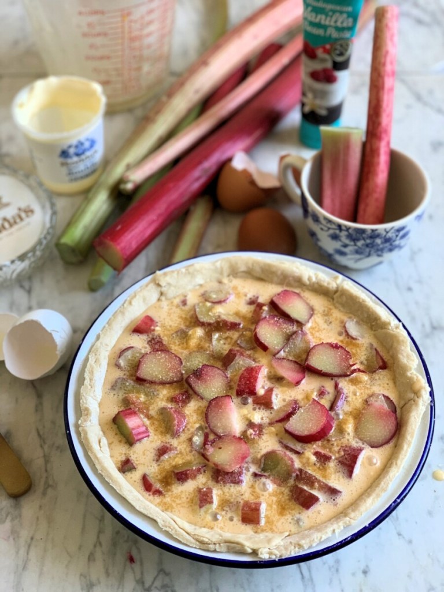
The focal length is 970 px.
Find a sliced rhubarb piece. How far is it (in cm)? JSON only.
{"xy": [379, 119], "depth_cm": 77.4}
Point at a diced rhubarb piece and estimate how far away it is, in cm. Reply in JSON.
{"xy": [329, 360], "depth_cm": 68.7}
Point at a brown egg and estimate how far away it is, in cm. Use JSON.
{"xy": [266, 232], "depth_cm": 80.2}
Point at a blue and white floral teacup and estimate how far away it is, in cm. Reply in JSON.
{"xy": [355, 235], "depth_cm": 75.3}
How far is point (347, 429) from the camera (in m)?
0.659
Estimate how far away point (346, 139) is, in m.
0.777
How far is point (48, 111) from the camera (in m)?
0.868
